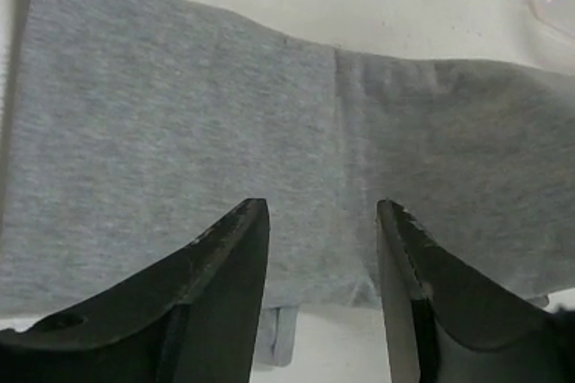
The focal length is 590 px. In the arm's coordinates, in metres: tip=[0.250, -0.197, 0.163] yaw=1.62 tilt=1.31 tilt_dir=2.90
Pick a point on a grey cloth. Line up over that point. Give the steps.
Grey cloth: pixel (165, 109)
Going straight down, the gripper lands at: (69, 260)
Offset right in the picture ≈ 0.037 m
Offset up in the picture ≈ 0.077 m
Picture right, in the arm's axes = (cos(yaw), sin(yaw)) = (cos(1.62), sin(1.62)) = (-0.049, 0.999)
Picture up, in the arm's axes = (-sin(yaw), cos(yaw)) = (-0.999, -0.049)
Move = offset right × picture right + offset up × picture up = 0.037 × (-0.049, 0.999) + 0.077 × (-0.999, -0.049) = (-0.079, 0.033) m
New position = tip + move = (0.250, -0.197) + (-0.079, 0.033) = (0.171, -0.164) m
Distance to move = √((-0.079)² + 0.033²) = 0.086 m
Lined up before the move (within 0.02 m)? 0.086 ≥ 0.02, so no
